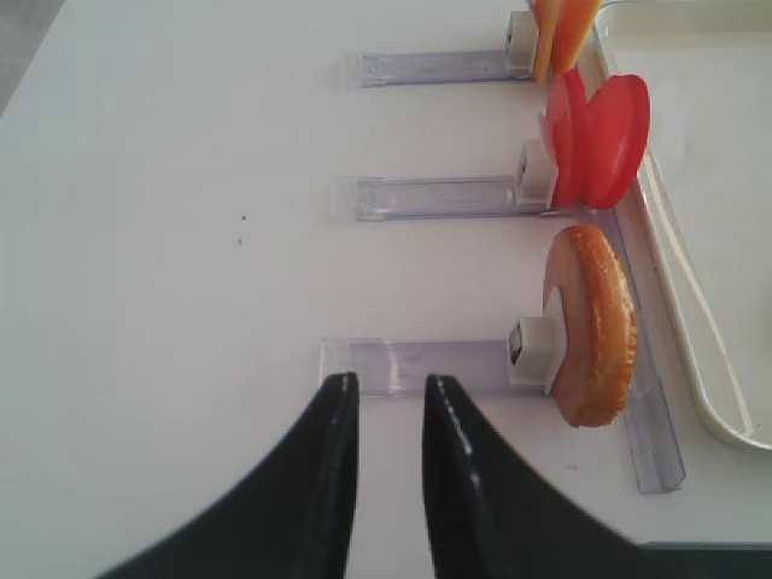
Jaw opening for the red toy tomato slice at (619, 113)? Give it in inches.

Close to 1.2 inches.

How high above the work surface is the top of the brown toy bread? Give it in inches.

It reaches 4.0 inches.

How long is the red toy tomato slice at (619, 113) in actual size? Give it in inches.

I'd say 2.9 inches.

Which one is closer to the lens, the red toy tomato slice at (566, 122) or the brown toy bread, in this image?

Looks like the brown toy bread.

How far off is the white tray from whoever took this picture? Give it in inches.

Roughly 16.0 inches.

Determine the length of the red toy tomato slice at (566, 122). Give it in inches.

Best guess, 3.1 inches.

